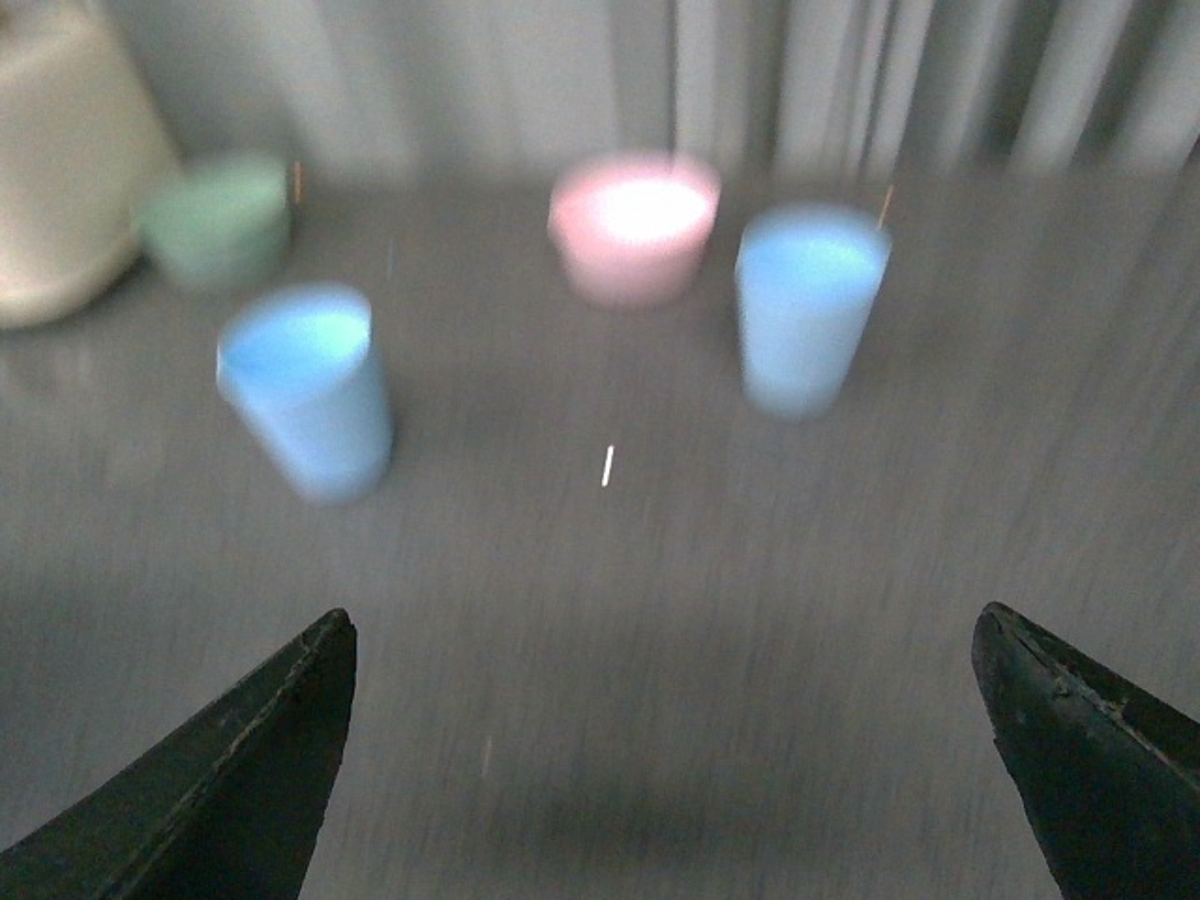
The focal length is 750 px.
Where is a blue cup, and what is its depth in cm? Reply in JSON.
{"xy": [810, 257], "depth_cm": 40.9}
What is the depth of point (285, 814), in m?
0.081
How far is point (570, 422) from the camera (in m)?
0.372
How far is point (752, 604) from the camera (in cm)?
30.1
